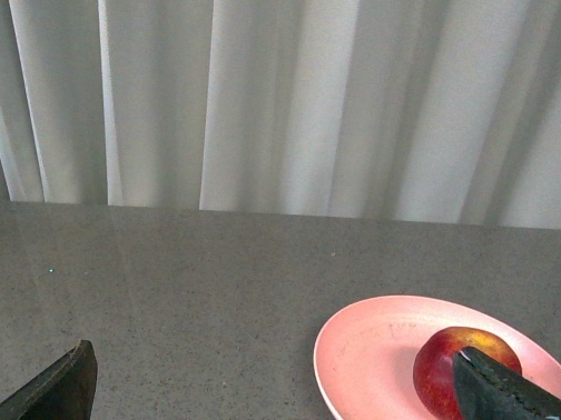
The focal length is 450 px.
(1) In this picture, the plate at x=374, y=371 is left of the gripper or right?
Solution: Right
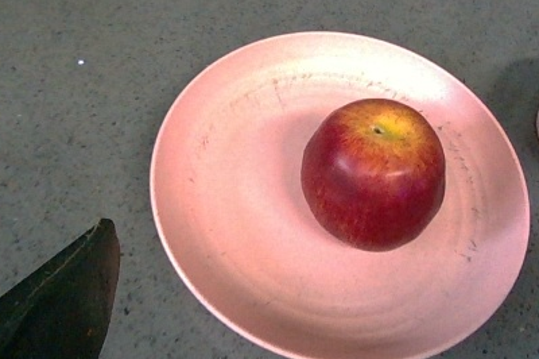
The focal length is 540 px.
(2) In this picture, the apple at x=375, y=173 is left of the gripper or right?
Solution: Right
